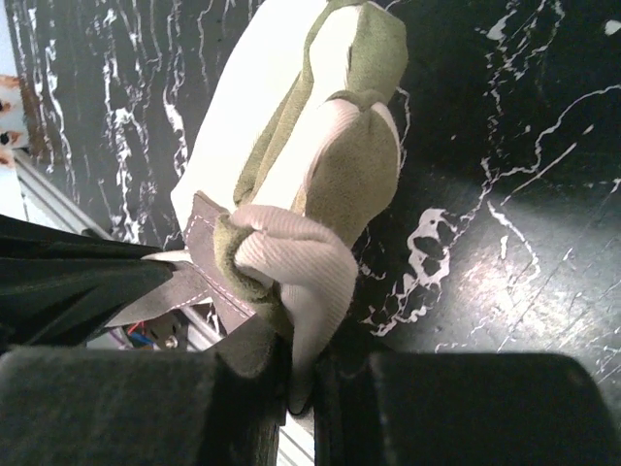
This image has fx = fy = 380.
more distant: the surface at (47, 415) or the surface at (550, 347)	the surface at (550, 347)
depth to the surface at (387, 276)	21.7 cm
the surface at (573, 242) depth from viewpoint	15.4 cm
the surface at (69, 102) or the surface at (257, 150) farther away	the surface at (69, 102)
